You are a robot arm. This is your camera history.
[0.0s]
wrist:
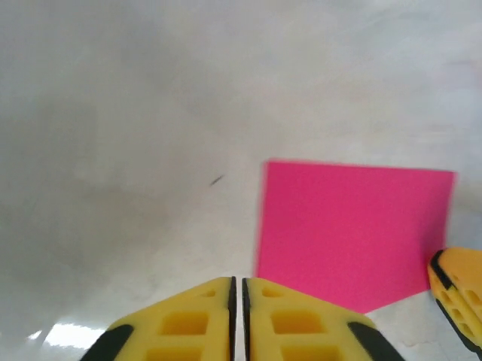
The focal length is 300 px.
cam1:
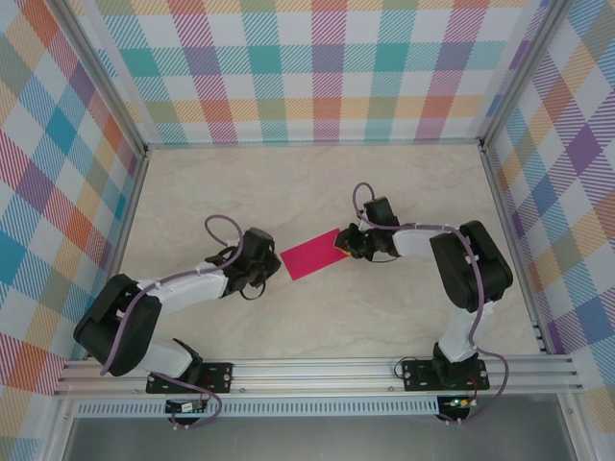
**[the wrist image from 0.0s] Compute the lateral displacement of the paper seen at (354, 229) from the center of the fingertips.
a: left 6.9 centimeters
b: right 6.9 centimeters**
b: right 6.9 centimeters

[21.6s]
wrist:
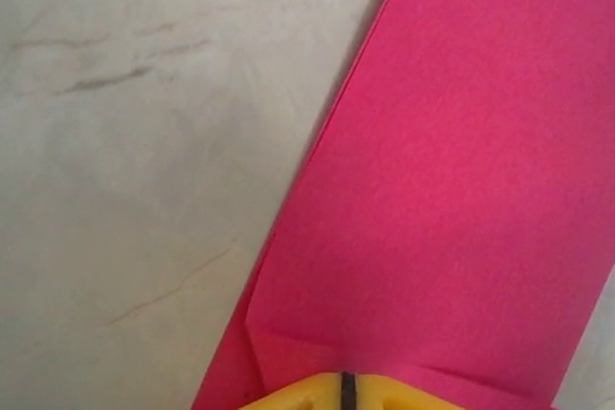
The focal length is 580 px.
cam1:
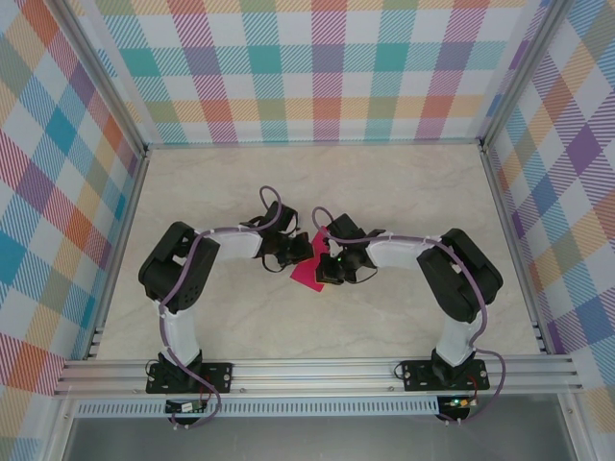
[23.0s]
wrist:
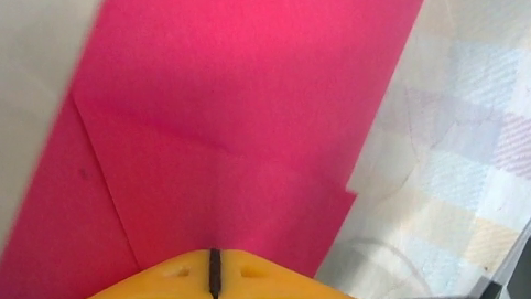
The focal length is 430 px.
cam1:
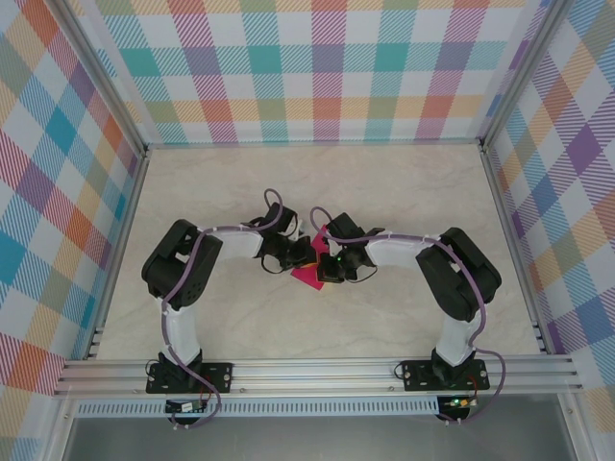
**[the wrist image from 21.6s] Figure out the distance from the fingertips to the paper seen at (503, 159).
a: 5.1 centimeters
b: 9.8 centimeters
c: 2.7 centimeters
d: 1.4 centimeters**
a: 5.1 centimeters

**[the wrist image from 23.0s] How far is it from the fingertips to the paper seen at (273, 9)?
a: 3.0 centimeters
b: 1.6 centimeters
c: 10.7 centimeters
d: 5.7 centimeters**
d: 5.7 centimeters

